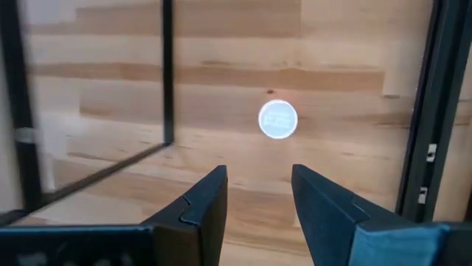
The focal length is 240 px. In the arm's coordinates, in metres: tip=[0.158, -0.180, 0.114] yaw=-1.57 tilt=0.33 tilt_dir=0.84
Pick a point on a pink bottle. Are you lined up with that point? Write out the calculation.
Pink bottle: at (278, 119)
Going straight down, the gripper lands at: (284, 134)
Error right in the image ≈ 0.000 m
Error up in the image ≈ 0.020 m
Image right, in the arm's axes = (cos(yaw), sin(yaw)) = (cos(-1.57), sin(-1.57)) = (0.001, -1.000)
Image up, in the arm's axes = (-sin(yaw), cos(yaw)) = (1.000, 0.001)
Move = error right × image right + error up × image up = 0.000 × (0.001, -1.000) + 0.020 × (1.000, 0.001) = (0.020, 0.000) m
Target = tip + move = (0.158, -0.180) + (0.020, 0.000) = (0.178, -0.180) m
Distance to move = √(0.020² + 0.000²) = 0.02000 m
Lined up (within 0.02 m)? 0.02000 ≥ 0.02, so no
